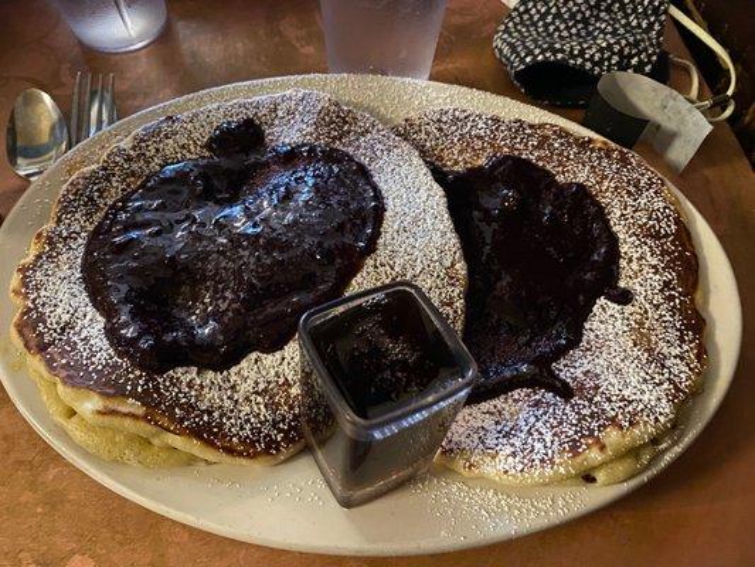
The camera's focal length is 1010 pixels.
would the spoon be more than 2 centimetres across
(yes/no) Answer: Yes
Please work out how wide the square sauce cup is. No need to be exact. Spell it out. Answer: Seven centimetres
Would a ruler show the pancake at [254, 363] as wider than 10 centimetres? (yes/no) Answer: Yes
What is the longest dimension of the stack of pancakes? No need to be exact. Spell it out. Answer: Thirty-one centimetres
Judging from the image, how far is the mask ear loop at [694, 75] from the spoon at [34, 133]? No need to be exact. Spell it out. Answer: Thirty-nine centimetres
